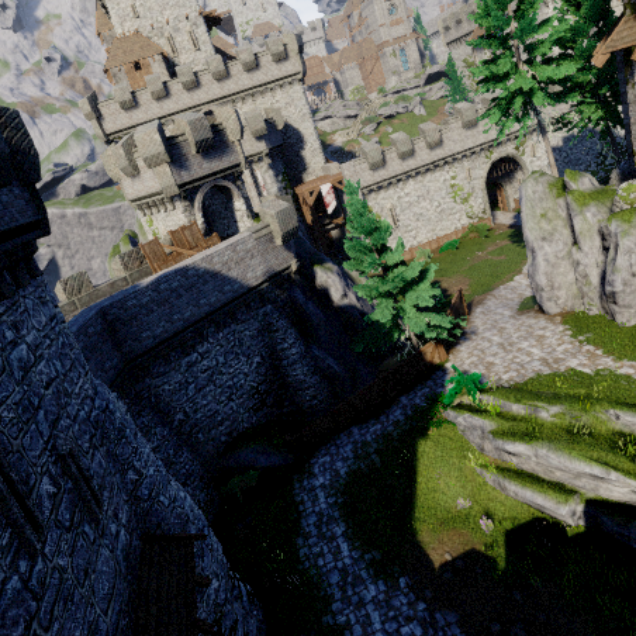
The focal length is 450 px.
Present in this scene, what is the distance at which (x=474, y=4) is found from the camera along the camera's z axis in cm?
5755

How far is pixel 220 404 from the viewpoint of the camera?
22483mm

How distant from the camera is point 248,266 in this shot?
2237 centimetres

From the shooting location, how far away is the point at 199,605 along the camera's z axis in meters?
13.0

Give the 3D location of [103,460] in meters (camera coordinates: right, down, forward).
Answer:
(-5.24, 3.41, 11.03)

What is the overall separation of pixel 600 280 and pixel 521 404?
8317 millimetres

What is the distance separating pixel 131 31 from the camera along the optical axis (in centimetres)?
4640

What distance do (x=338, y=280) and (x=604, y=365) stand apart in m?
13.4

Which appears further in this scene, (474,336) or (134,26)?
(134,26)

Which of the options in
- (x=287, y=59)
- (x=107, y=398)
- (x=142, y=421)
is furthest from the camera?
(x=287, y=59)

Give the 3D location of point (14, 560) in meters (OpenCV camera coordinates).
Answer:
(-4.40, 3.47, 6.64)

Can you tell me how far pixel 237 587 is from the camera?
51.5 feet

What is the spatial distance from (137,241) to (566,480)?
41888mm

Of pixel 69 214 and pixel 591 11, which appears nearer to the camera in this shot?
pixel 591 11

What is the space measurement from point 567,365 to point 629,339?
8.93ft

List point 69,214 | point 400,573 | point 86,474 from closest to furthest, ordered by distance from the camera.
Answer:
point 86,474 < point 400,573 < point 69,214

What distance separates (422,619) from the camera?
1468cm

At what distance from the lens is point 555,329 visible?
21960 mm

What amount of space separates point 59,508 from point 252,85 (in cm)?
4162

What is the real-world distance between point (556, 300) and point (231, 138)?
64.4 ft

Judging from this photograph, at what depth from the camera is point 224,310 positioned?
71.1ft

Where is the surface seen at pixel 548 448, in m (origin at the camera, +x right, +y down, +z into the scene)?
(7.21, 4.00, 15.48)

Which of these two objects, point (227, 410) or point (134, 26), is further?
point (134, 26)
